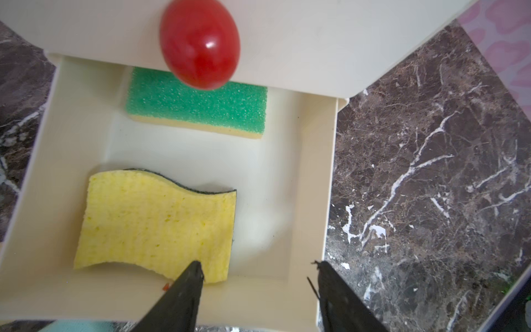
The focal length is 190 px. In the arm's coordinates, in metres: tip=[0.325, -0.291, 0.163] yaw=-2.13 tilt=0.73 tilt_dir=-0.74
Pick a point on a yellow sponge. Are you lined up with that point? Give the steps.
Yellow sponge: pixel (155, 225)
Where the gripper would land if lowered straight down: (245, 245)
Offset right in the image: about -0.071 m
Offset up in the image: about 0.019 m
Image right, in the arm's axes = (cos(yaw), sin(yaw)) = (cos(-2.13), sin(-2.13)) = (-0.531, -0.848)
Image up, in the arm's axes = (-sin(yaw), cos(yaw)) = (0.848, -0.531)
Move = offset right * image right + offset up * image up = -0.071 * (-0.531, -0.848) + 0.019 * (0.848, -0.531) = (0.054, 0.050) m
Goal = tip + move = (0.325, -0.291) + (0.054, 0.050) = (0.379, -0.241) m
Length of the move = sqrt(0.054^2 + 0.050^2) = 0.074 m
Lined up (within 0.02 m)? 0.074 >= 0.02, so no
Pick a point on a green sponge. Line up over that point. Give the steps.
Green sponge: pixel (227, 109)
Where the gripper would land if lowered straight down: (245, 245)
Offset right in the image: about -0.021 m
Offset up in the image: about 0.109 m
Image right, in the arm's axes = (cos(yaw), sin(yaw)) = (cos(-2.13), sin(-2.13)) = (-0.531, -0.848)
Image up, in the arm's axes = (-sin(yaw), cos(yaw)) = (0.848, -0.531)
Move = offset right * image right + offset up * image up = -0.021 * (-0.531, -0.848) + 0.109 * (0.848, -0.531) = (0.104, -0.040) m
Goal = tip + move = (0.325, -0.291) + (0.104, -0.040) = (0.429, -0.331) m
Length of the move = sqrt(0.104^2 + (-0.040)^2) = 0.111 m
Lined up already (within 0.02 m)? 0.111 >= 0.02, so no
